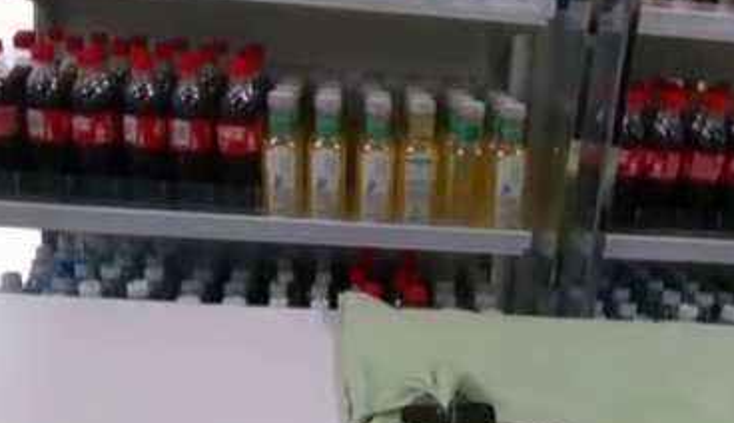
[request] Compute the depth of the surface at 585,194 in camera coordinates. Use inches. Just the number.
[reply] 36.7
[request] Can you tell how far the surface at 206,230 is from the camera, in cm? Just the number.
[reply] 102.5
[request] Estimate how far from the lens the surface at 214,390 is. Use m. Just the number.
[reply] 0.397
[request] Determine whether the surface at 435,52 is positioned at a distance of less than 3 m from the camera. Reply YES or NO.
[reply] YES
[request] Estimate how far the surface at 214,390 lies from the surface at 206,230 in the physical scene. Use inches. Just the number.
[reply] 25.6
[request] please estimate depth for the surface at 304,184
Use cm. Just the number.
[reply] 105.1
